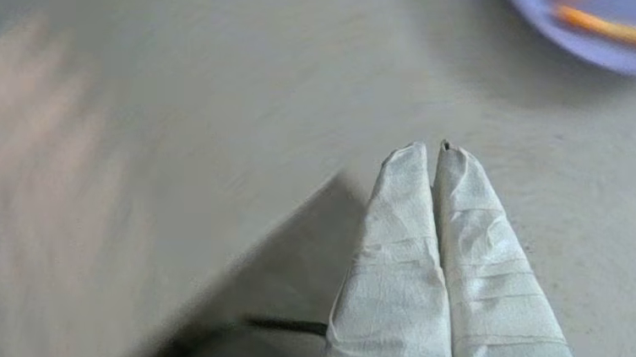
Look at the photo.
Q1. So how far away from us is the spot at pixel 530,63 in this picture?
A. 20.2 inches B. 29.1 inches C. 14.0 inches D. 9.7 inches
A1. C

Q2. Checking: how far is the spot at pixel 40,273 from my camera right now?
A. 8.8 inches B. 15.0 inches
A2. B

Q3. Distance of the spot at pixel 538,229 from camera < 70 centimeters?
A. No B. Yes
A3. B

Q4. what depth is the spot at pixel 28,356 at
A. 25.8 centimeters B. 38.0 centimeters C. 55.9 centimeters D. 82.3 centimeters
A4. B

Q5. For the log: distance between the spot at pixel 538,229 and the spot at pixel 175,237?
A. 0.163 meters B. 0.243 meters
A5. B

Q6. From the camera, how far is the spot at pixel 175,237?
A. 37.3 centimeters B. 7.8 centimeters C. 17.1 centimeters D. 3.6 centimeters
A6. A

